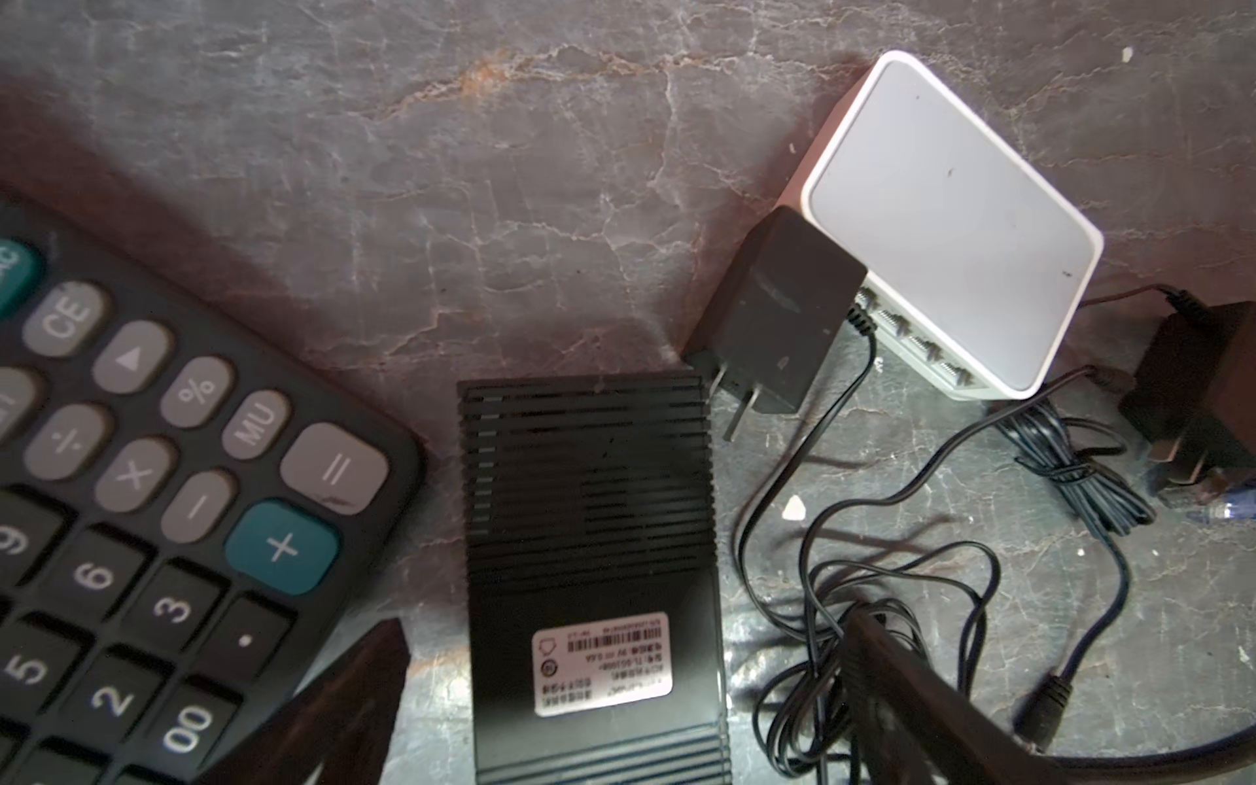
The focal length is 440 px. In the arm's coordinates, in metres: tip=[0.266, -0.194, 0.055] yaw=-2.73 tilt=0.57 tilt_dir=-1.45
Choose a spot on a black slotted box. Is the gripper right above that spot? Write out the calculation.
Black slotted box: pixel (591, 544)
Going straight down, the gripper lands at: (604, 604)
Gap right in the image: about -0.003 m
Gap up in the image: about 0.015 m
Image right, in the arm's axes = (cos(yaw), sin(yaw)) = (cos(-2.73), sin(-2.73)) = (-0.916, -0.400)
Image up, in the arm's axes = (-sin(yaw), cos(yaw)) = (0.400, -0.916)
Move = gap right * image right + gap up * image up = -0.003 * (-0.916, -0.400) + 0.015 * (0.400, -0.916) = (0.009, -0.013) m
Target = tip + move = (0.266, -0.194) + (0.009, -0.013) = (0.275, -0.207) m
Distance to move = sqrt(0.009^2 + (-0.013)^2) = 0.016 m
Lined up (within 0.02 m)? 0.016 < 0.02, so yes
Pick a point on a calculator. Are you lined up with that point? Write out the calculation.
Calculator: pixel (137, 509)
Going straight down, the gripper lands at: (604, 604)
Gap right in the image: about -0.109 m
Gap up in the image: about 0.026 m
Image right, in the arm's axes = (cos(yaw), sin(yaw)) = (cos(-2.73), sin(-2.73)) = (-0.916, -0.400)
Image up, in the arm's axes = (-sin(yaw), cos(yaw)) = (0.400, -0.916)
Move = gap right * image right + gap up * image up = -0.109 * (-0.916, -0.400) + 0.026 * (0.400, -0.916) = (0.110, 0.020) m
Target = tip + move = (0.266, -0.194) + (0.110, 0.020) = (0.376, -0.174) m
Distance to move = sqrt(0.110^2 + 0.020^2) = 0.112 m
Lined up (within 0.02 m)? 0.112 >= 0.02, so no
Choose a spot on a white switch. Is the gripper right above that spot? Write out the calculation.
White switch: pixel (952, 224)
Going straight down, the gripper lands at: (604, 604)
Gap right in the image: about 0.115 m
Gap up in the image: about 0.106 m
Image right, in the arm's axes = (cos(yaw), sin(yaw)) = (cos(-2.73), sin(-2.73)) = (-0.916, -0.400)
Image up, in the arm's axes = (-sin(yaw), cos(yaw)) = (0.400, -0.916)
Move = gap right * image right + gap up * image up = 0.115 * (-0.916, -0.400) + 0.106 * (0.400, -0.916) = (-0.063, -0.143) m
Target = tip + move = (0.266, -0.194) + (-0.063, -0.143) = (0.203, -0.337) m
Distance to move = sqrt((-0.063)^2 + (-0.143)^2) = 0.156 m
Lined up (within 0.02 m)? 0.156 >= 0.02, so no
